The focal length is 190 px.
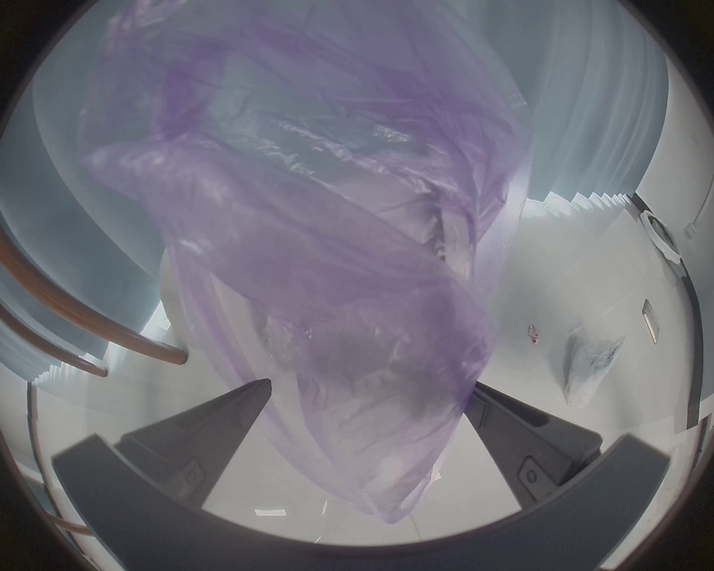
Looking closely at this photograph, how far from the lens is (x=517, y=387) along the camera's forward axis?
0.204 meters

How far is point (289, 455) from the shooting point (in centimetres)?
18.0

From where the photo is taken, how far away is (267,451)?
180 mm
